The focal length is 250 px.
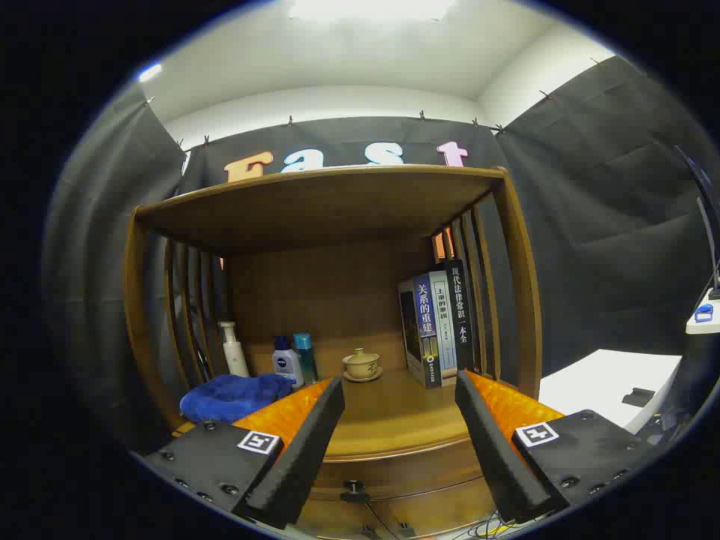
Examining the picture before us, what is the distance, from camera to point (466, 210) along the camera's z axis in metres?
0.42

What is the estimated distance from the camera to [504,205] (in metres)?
0.28

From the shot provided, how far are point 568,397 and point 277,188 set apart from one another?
0.77m

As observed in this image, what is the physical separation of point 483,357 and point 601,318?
0.87 metres

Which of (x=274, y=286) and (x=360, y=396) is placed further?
(x=274, y=286)

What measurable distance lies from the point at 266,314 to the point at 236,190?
40.3cm

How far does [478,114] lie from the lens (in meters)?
1.38

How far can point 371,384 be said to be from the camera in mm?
486

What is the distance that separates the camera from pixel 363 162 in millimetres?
1119

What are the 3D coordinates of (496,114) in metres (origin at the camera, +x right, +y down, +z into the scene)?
(0.951, -1.377, 1.263)

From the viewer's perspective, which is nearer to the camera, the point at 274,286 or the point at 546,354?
the point at 274,286

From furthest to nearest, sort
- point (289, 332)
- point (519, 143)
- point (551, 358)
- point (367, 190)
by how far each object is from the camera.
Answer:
point (519, 143)
point (551, 358)
point (289, 332)
point (367, 190)

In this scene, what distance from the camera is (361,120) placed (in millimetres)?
1170

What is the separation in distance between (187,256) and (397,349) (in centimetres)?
54.9

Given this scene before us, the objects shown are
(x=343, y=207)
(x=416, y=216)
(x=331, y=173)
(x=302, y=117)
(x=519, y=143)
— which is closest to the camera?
(x=331, y=173)

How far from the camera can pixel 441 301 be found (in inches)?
16.67

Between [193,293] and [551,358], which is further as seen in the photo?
[551,358]

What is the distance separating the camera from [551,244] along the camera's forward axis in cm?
93.0

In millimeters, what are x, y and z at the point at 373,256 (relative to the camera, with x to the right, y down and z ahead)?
(33, -39, 626)

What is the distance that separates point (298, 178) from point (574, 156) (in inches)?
53.52

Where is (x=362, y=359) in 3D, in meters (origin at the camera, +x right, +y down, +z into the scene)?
(0.001, 0.220, 0.498)

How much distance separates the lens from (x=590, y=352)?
2.227 feet

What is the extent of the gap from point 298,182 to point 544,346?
1280 mm
